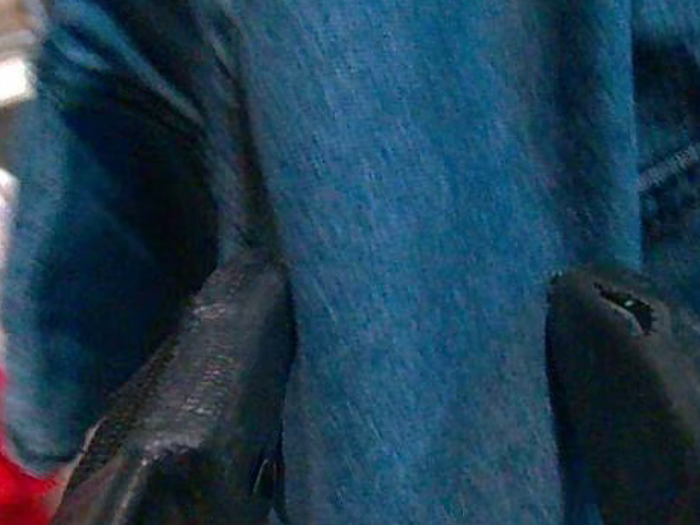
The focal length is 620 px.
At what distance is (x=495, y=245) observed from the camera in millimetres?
94

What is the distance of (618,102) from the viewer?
0.087 metres

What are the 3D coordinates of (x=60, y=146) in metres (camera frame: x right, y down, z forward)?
(-0.065, -0.026, 0.139)

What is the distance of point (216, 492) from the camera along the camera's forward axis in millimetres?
63

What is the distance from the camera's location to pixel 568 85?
9.0cm

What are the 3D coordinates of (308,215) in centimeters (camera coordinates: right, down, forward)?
(-0.6, -0.6, 8.5)

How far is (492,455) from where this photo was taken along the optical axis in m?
0.095

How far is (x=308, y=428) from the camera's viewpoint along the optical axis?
9.1cm

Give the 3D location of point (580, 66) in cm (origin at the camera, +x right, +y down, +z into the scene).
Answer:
(3.4, -2.9, 8.8)

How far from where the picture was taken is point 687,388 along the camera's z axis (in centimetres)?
6.4

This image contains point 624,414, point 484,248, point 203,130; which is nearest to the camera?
point 624,414

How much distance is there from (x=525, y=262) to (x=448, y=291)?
0.58 inches

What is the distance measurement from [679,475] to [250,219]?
0.229 feet

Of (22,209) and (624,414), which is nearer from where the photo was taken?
(624,414)

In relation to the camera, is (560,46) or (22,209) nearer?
(560,46)

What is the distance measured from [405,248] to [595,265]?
3.1 cm

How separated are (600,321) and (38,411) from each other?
0.434 feet

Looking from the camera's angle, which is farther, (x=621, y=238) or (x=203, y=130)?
(x=203, y=130)

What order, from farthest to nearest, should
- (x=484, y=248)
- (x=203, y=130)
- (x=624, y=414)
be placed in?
(x=203, y=130)
(x=484, y=248)
(x=624, y=414)

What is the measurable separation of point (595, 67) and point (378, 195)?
1.46 inches

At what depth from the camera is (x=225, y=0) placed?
0.289ft

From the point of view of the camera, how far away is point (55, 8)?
0.413 ft

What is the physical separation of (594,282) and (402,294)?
2.8 centimetres
